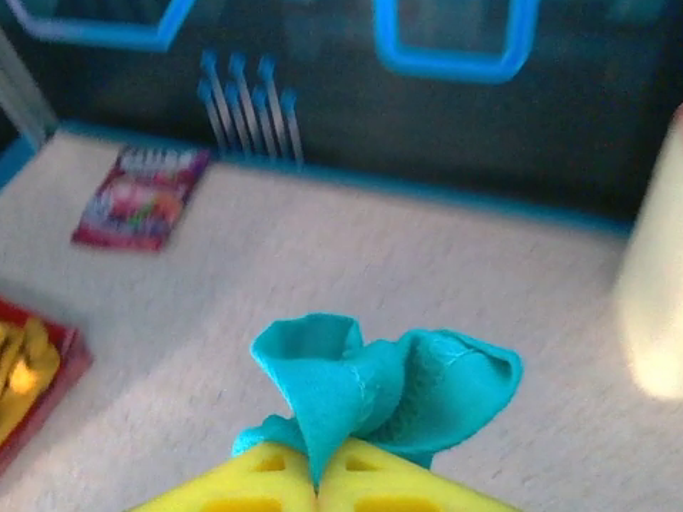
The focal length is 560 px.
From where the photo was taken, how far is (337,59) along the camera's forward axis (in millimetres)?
549

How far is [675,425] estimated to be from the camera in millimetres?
442

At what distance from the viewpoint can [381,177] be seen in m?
0.65

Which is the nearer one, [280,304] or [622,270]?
[622,270]

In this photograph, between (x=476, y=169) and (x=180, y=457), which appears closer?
(x=180, y=457)

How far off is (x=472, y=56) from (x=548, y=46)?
63mm

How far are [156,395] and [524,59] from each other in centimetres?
44.1

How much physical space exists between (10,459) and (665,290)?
21.69 inches

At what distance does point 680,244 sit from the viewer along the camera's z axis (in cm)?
37.0

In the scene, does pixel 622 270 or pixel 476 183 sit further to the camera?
pixel 476 183

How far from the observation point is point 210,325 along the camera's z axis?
54.7 centimetres

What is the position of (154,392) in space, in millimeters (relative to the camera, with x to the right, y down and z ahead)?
(-174, 127, 508)

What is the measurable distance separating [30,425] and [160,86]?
1.342 ft

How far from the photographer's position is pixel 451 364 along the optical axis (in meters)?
0.11

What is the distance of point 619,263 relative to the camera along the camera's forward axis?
0.54 meters

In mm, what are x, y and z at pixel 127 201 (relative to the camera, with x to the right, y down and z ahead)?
(-245, -62, 627)

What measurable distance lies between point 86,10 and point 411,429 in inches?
26.65

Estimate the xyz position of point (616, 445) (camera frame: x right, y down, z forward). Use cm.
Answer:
(21.1, 14.6, 43.7)

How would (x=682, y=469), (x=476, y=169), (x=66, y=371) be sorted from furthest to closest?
1. (x=476, y=169)
2. (x=66, y=371)
3. (x=682, y=469)

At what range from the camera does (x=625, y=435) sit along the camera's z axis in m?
0.44

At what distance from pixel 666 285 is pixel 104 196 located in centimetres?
56.4

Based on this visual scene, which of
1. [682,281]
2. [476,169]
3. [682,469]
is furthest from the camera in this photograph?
[476,169]

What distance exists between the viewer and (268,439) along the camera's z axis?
87mm
